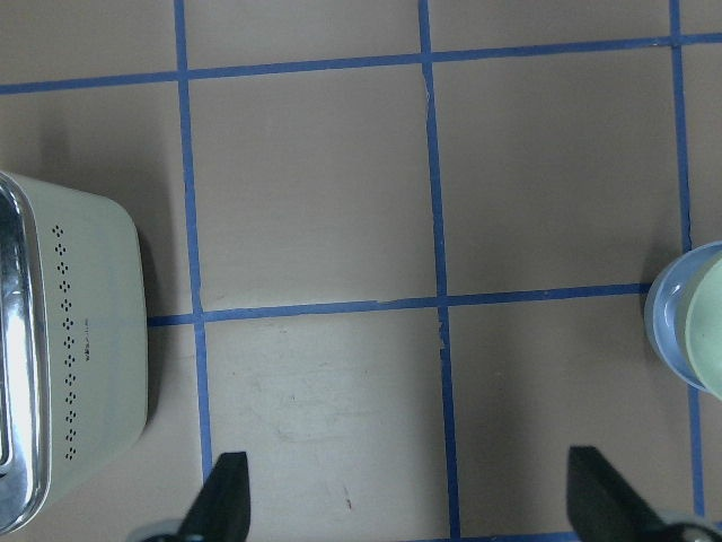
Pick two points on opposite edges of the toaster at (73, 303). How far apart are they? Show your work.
Real size ≈ 22.8 cm
Edges: (73, 190), (73, 484)
Size in pixels = 484 - 190 = 294 px
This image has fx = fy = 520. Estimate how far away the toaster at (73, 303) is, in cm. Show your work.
Depth = focal length · real size / size in pixels = 520 · 22.8 / 294 = 40.3 cm
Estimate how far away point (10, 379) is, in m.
0.347
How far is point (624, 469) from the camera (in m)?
0.513
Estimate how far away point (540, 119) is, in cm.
51.1
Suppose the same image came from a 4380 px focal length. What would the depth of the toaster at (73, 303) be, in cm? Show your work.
Depth = focal length · real size / size in pixels = 4380 · 22.8 / 294 = 339.7 cm
